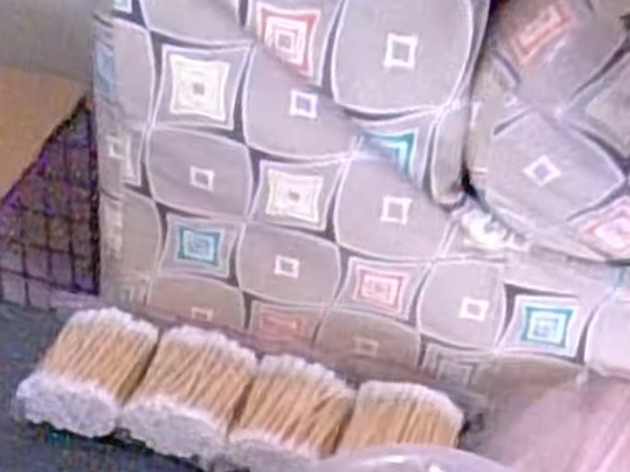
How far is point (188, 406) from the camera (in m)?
0.596
